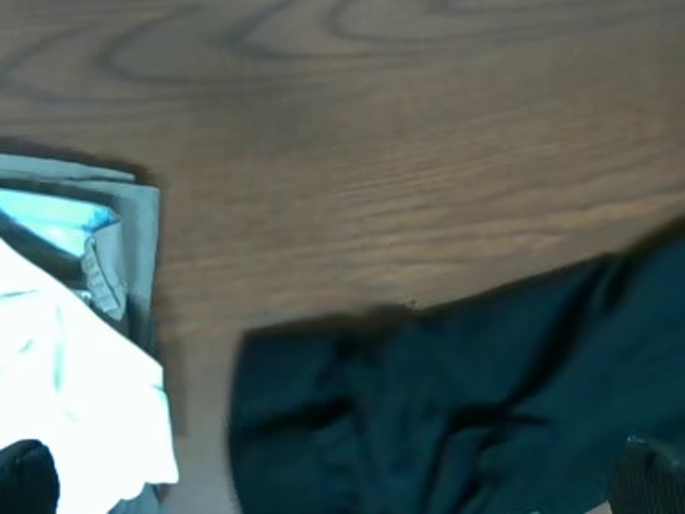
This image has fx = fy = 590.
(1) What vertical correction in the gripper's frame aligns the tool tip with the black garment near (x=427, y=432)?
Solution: 24.4 centimetres down
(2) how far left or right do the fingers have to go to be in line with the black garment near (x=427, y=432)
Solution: 6.9 centimetres right
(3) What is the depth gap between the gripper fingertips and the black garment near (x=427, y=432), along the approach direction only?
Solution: 27.5 centimetres
